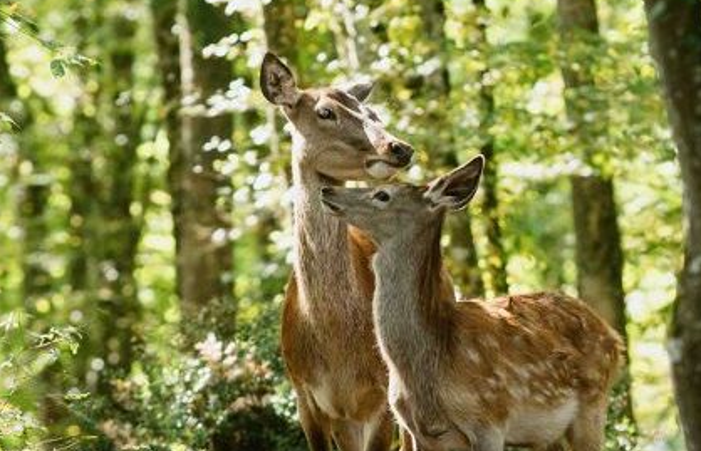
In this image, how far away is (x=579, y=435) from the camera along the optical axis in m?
21.4

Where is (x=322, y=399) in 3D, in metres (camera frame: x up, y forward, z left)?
(-0.95, 21.00, 0.15)

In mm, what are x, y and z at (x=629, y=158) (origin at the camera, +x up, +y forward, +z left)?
(582, 33410, -2421)

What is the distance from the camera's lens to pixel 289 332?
2143 centimetres

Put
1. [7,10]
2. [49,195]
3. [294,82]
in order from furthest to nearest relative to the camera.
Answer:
1. [49,195]
2. [294,82]
3. [7,10]

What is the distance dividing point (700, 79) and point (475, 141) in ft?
65.1

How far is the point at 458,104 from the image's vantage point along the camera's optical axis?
3300 cm

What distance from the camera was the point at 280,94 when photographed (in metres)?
21.9

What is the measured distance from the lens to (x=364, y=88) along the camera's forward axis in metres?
23.5

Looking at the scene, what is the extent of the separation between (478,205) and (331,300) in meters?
14.4

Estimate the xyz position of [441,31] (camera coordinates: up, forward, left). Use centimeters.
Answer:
(169, 3352, -79)

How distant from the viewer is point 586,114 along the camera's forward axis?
32924 mm

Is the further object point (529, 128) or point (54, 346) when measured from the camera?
point (529, 128)

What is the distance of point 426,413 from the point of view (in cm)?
1951

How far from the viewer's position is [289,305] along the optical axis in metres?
21.8

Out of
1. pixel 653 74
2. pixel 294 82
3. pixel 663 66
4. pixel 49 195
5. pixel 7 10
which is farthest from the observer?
pixel 49 195

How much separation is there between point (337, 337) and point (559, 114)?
51.5 ft

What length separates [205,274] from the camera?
38.4m

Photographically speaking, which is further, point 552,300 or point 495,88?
point 495,88

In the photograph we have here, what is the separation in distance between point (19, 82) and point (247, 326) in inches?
1069

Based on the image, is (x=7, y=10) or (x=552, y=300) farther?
(x=552, y=300)

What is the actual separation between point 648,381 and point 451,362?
2548 cm

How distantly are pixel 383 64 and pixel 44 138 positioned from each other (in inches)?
873
